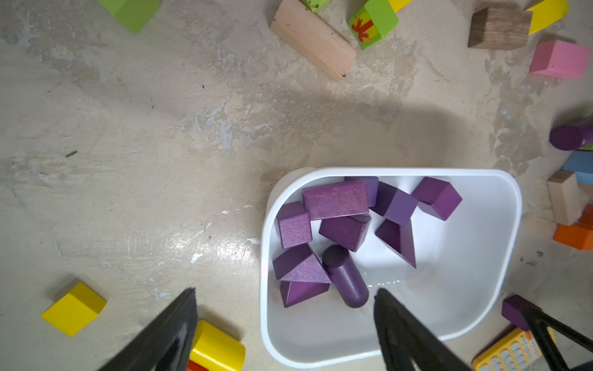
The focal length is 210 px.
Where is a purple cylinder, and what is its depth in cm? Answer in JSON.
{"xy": [338, 263], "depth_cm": 20.5}
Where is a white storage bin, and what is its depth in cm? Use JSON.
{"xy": [318, 333], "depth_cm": 20.9}
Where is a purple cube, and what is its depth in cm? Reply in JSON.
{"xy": [439, 198], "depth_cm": 21.1}
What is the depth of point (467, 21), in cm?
21.2
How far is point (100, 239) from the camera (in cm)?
18.2
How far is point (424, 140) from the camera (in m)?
0.230
